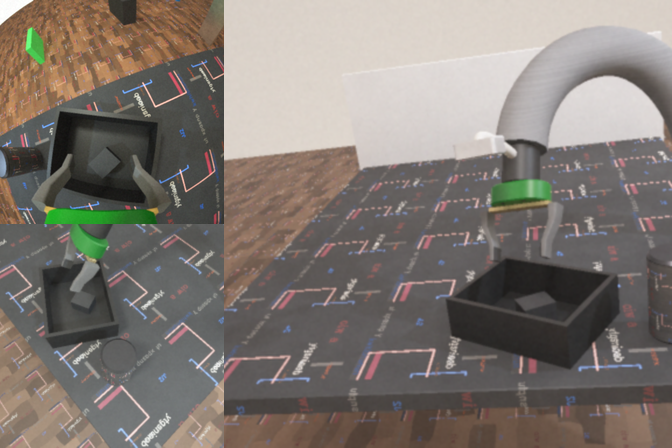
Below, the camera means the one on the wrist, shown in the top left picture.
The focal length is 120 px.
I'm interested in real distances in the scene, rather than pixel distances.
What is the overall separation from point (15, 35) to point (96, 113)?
2693 mm

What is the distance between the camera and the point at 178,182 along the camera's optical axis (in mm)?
221

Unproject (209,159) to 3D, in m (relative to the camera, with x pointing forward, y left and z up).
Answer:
(0.222, -0.251, -0.121)

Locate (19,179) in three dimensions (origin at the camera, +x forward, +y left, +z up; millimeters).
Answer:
(250, 276, -207)

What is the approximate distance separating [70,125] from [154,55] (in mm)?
1093

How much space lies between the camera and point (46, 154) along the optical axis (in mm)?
263

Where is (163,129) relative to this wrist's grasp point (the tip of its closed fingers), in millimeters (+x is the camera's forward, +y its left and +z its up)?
(106, -127, 26)

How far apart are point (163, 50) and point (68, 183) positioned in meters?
1.287

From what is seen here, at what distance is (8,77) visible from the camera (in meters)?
1.197

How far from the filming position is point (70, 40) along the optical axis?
119.3cm

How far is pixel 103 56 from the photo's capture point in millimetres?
1084

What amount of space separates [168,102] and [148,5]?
1.944 meters

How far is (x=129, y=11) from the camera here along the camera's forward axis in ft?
3.266

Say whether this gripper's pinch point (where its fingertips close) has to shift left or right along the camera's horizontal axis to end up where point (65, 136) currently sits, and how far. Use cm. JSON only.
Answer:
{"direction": "left", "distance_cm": 9.0}

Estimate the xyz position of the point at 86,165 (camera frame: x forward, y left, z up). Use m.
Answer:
(0.247, 0.056, -0.121)

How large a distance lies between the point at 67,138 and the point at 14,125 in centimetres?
121.9

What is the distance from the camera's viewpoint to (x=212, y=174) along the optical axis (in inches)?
8.31

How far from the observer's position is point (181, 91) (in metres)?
0.270

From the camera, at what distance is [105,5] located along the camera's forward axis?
4.398ft

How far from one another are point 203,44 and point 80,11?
1.793 meters

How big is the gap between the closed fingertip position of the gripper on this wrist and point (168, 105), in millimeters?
202
